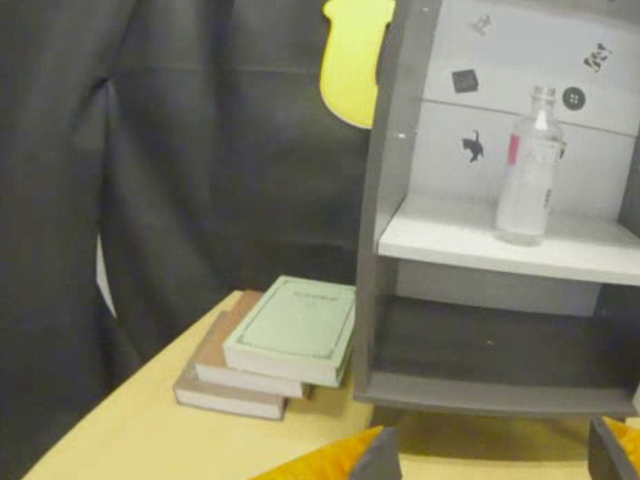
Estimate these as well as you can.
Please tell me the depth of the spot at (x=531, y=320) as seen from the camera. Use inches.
27.0 inches.

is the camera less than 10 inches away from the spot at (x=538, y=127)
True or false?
False.

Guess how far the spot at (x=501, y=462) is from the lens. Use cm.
53.4 centimetres.

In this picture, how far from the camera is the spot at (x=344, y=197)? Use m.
0.949 metres.

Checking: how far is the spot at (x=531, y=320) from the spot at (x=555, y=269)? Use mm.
312 millimetres.

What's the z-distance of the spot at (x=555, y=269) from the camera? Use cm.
42.3 centimetres.

